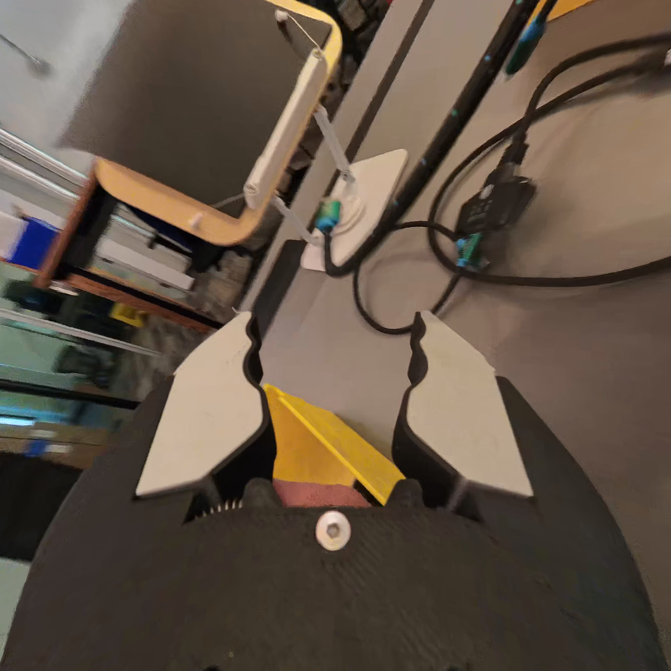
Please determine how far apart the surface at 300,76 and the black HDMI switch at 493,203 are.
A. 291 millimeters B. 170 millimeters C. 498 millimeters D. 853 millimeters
A
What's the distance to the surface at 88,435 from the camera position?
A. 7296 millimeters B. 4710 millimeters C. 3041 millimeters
C
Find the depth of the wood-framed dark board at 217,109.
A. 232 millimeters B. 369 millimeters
B
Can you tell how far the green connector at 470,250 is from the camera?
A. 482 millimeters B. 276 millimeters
B
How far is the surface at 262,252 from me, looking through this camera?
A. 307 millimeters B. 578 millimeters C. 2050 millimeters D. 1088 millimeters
C
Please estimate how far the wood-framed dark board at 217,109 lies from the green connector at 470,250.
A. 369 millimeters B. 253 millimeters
A
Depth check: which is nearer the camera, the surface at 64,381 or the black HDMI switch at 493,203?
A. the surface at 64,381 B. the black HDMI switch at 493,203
B
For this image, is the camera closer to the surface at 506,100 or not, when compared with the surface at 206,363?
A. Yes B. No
B
